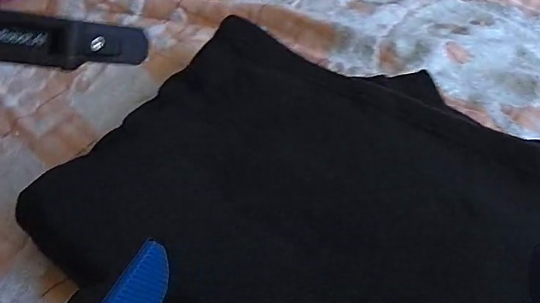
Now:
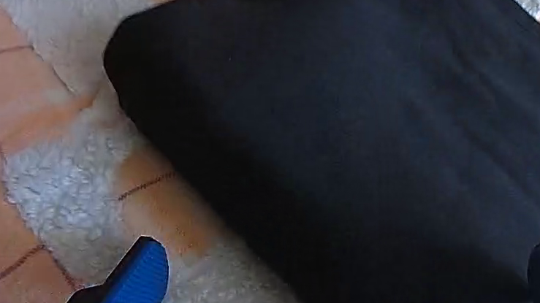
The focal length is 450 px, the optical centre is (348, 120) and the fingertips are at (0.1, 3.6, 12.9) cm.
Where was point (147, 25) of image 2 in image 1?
[33, 193]
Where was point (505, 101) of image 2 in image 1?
[306, 164]
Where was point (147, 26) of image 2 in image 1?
[33, 194]
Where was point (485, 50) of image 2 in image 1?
[283, 123]
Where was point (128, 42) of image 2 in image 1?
[25, 207]
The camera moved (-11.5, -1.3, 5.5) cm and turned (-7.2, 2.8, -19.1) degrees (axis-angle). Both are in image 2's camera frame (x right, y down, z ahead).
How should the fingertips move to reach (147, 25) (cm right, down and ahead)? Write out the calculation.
Match in image 1: (33, 193)
Lens distortion: too large to triangulate
Depth by eye ≈ 13.5 cm
Right of the camera ≈ -6.6 cm
Down from the camera ≈ -3.1 cm
Offset = (right, down, depth) − fingertips = (-6.6, -3.1, 13.5) − (0.1, 3.6, 12.9) = (-6.7, -6.7, 0.6) cm
Is that point where the fingertips would close? no
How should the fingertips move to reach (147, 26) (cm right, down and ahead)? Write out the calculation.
Match in image 1: (33, 194)
Lens distortion: too large to triangulate
Depth by eye ≈ 13.5 cm
Right of the camera ≈ -6.6 cm
Down from the camera ≈ -3.1 cm
Offset = (right, down, depth) − fingertips = (-6.6, -3.1, 13.5) − (0.1, 3.6, 12.9) = (-6.7, -6.7, 0.6) cm
Is that point where the fingertips would close? no
